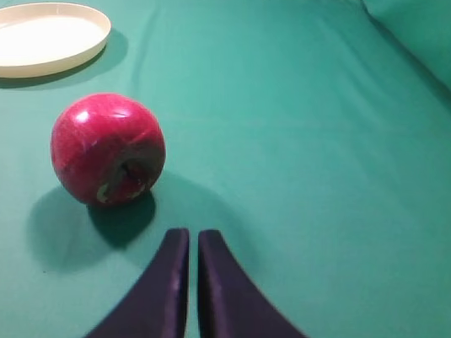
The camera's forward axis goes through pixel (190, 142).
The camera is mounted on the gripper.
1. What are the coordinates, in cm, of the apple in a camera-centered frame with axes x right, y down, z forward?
(-5.1, 0.4, 26.1)
